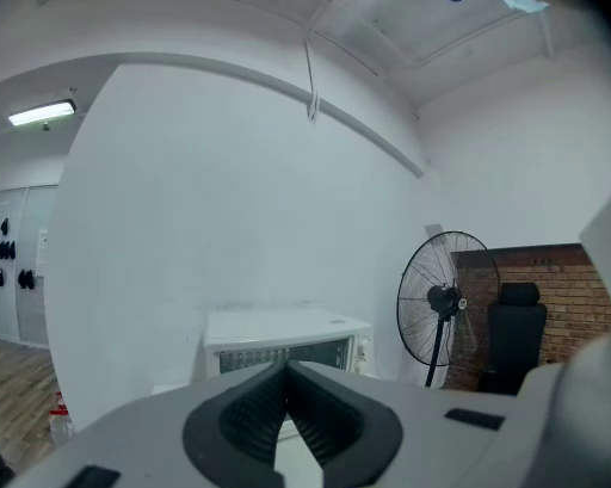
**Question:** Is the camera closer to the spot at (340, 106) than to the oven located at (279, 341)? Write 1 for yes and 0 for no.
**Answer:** 0

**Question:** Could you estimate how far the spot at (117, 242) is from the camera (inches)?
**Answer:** I'd estimate 15.3 inches.

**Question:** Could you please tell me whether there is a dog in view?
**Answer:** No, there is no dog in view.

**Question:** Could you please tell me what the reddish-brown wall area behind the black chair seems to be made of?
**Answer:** It seems to be made of bricks.

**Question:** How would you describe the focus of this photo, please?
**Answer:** Somewhat soft and slightly blurry

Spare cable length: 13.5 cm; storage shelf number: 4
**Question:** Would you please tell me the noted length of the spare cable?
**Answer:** The spare cable's noted length is 13.5 cm.

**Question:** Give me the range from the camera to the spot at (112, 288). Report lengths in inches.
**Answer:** 14.1 inches or so.

